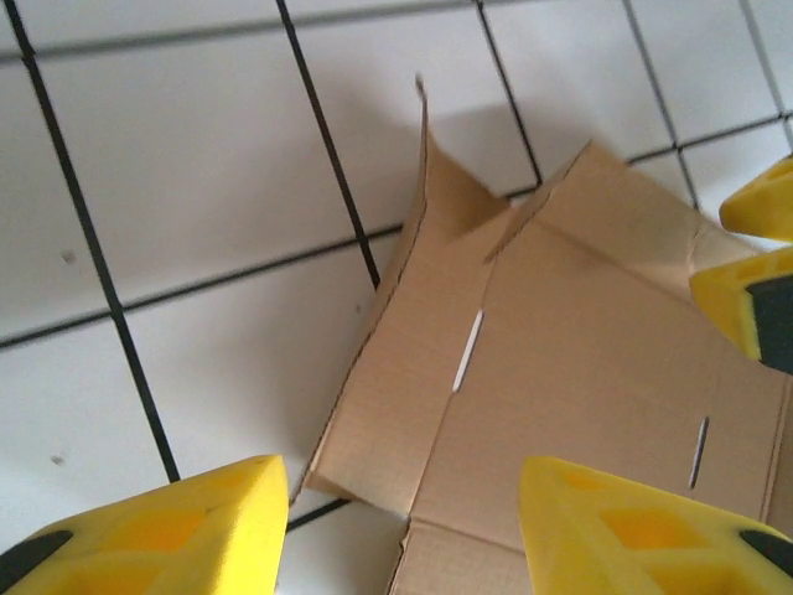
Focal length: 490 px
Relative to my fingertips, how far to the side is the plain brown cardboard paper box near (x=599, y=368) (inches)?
Something like 4.0 inches to the right.
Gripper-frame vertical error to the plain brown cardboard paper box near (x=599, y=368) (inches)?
You'd move 2.7 inches down.
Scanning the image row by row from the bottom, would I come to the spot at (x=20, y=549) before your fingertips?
Yes.
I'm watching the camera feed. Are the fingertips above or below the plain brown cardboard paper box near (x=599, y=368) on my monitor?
The fingertips appear below the plain brown cardboard paper box near (x=599, y=368) in the photo.
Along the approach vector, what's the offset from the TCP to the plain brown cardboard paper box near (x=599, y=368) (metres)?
Around 0.137 metres to go.
